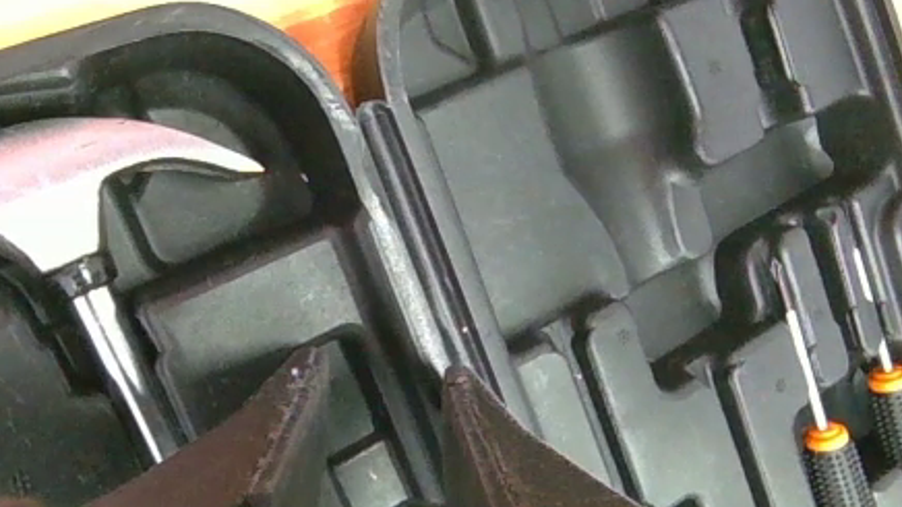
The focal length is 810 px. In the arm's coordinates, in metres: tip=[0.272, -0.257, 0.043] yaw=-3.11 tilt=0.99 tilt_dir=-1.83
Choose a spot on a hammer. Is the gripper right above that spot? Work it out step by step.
Hammer: pixel (15, 195)
Where the gripper would land: (364, 373)
Offset right in the picture ≈ -0.063 m
Offset up in the picture ≈ 0.030 m
Picture right, in the arm's axes = (cos(yaw), sin(yaw)) = (cos(-3.11), sin(-3.11)) = (-1.000, -0.032)
Picture up, in the arm's axes = (-sin(yaw), cos(yaw)) = (0.032, -1.000)
Move = offset right × picture right + offset up × picture up = -0.063 × (-1.000, -0.032) + 0.030 × (0.032, -1.000) = (0.064, -0.028) m
New position = tip + move = (0.272, -0.257) + (0.064, -0.028) = (0.336, -0.285) m
Distance to move = √(0.064² + (-0.028)²) = 0.070 m
Lined up (within 0.02 m)? 0.070 ≥ 0.02, so no
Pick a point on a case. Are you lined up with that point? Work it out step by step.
Case: pixel (636, 81)
Where the gripper would land: (364, 373)
Offset right in the picture ≈ 0.072 m
Offset up in the picture ≈ 0.069 m
Picture right, in the arm's axes = (cos(yaw), sin(yaw)) = (cos(-3.11), sin(-3.11)) = (-1.000, -0.032)
Picture up, in the arm's axes = (-sin(yaw), cos(yaw)) = (0.032, -1.000)
Move = offset right × picture right + offset up × picture up = 0.072 × (-1.000, -0.032) + 0.069 × (0.032, -1.000) = (-0.070, -0.071) m
New position = tip + move = (0.272, -0.257) + (-0.070, -0.071) = (0.202, -0.328) m
Distance to move = √((-0.070)² + (-0.071)²) = 0.100 m
Lined up (within 0.02 m)? 0.100 ≥ 0.02, so no
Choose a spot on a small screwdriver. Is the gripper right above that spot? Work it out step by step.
Small screwdriver: pixel (838, 481)
Where the gripper would land: (364, 373)
Offset right in the picture ≈ 0.136 m
Offset up in the picture ≈ -0.030 m
Picture right, in the arm's axes = (cos(yaw), sin(yaw)) = (cos(-3.11), sin(-3.11)) = (-1.000, -0.032)
Picture up, in the arm's axes = (-sin(yaw), cos(yaw)) = (0.032, -1.000)
Move = offset right × picture right + offset up × picture up = 0.136 × (-1.000, -0.032) + (-0.030) × (0.032, -1.000) = (-0.137, 0.026) m
New position = tip + move = (0.272, -0.257) + (-0.137, 0.026) = (0.135, -0.231) m
Distance to move = √((-0.137)² + 0.026²) = 0.139 m
Lined up (within 0.02 m)? 0.139 ≥ 0.02, so no
